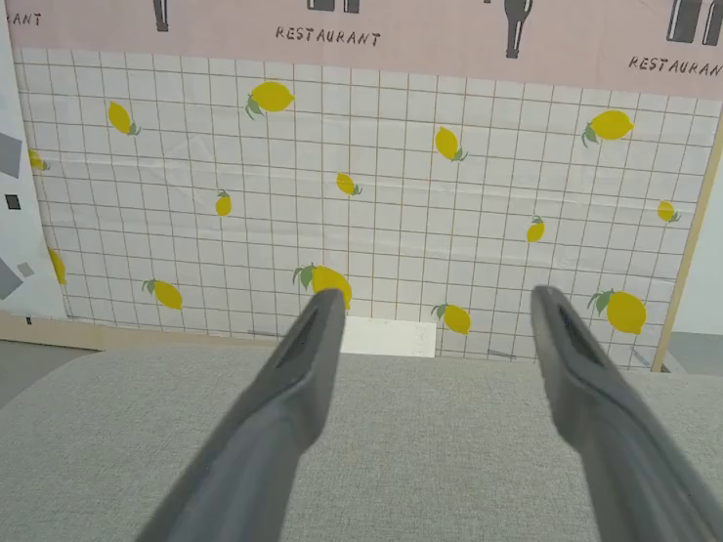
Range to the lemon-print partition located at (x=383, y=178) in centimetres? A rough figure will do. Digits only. 86
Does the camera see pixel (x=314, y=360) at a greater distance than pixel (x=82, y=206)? No.
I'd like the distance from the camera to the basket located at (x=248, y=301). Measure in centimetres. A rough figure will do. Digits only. Can't see any basket.
